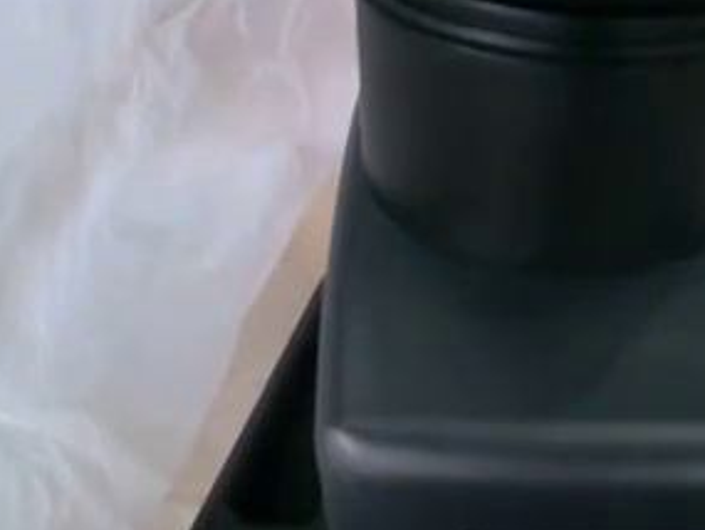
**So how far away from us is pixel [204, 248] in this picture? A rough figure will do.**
Approximately 140 mm

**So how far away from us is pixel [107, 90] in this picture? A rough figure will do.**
Approximately 114 mm

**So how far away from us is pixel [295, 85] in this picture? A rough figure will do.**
Approximately 154 mm

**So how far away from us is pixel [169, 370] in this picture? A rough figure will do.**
Approximately 134 mm

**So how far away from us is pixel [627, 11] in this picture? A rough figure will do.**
Approximately 53 mm

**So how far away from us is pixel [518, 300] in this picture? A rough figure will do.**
Approximately 63 mm

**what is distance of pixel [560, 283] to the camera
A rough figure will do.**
Approximately 64 mm

